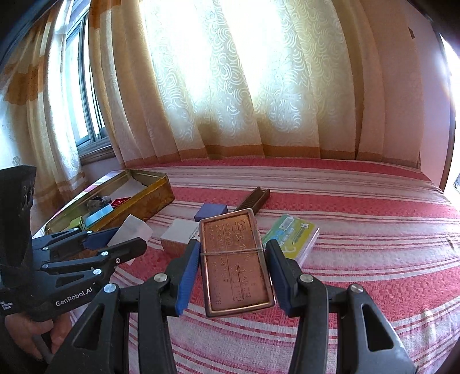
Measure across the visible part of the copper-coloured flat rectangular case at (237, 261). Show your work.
Real span ≈ 4.1 cm
Opposite edges: (201, 270), (264, 256)
Apparent span = √((264 − 201)² + (270 − 256)²) = 65 px
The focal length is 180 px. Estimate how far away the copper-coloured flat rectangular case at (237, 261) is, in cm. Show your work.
Depth = focal length × real span ÷ apparent span = 180 × 4.1 ÷ 65 = 11.4 cm
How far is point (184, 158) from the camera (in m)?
0.531
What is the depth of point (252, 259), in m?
0.107
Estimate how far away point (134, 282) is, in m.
0.177
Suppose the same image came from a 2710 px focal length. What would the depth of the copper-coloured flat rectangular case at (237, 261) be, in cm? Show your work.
Depth = focal length × real span ÷ apparent span = 2710 × 4.1 ÷ 65 = 170.9 cm
